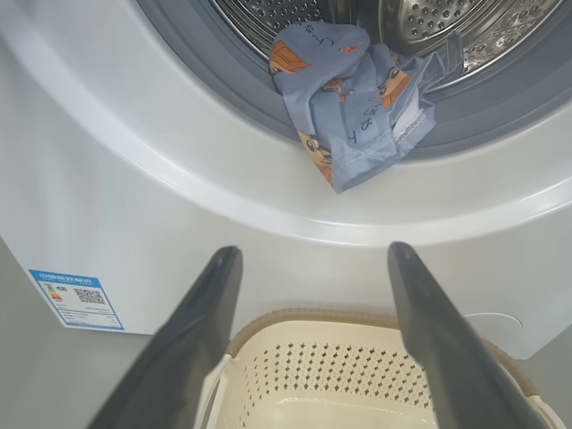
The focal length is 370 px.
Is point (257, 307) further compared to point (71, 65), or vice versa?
point (257, 307)

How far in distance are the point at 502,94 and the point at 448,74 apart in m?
0.05

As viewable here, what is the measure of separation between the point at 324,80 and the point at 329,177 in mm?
72

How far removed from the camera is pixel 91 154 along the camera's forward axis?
0.25m

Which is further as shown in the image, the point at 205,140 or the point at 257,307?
the point at 257,307

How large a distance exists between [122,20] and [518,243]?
32.1cm

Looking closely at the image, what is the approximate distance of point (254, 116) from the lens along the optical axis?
24.3 cm

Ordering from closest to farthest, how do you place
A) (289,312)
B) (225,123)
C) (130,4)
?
(130,4), (225,123), (289,312)

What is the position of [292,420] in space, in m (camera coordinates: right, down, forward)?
(0.009, 0.219, 0.407)

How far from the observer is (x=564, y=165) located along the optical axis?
243 mm

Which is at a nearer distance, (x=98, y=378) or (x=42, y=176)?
(x=42, y=176)

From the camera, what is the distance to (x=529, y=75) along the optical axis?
0.708 feet

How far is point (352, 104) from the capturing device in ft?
0.85

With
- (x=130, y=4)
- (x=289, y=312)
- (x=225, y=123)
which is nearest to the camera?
(x=130, y=4)

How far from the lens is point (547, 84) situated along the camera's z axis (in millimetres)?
206

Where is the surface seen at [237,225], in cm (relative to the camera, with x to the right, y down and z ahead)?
(-3.6, 0.8, 29.4)

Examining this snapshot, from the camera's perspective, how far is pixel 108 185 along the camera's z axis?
0.27 metres

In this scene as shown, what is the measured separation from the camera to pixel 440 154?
25.3 cm

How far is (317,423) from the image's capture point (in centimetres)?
40.6

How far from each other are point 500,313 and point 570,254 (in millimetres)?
101

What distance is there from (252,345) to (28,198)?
0.21 metres

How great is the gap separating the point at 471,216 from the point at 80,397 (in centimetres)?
42.6

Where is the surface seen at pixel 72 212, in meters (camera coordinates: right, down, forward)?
(-0.163, -0.002, 0.299)
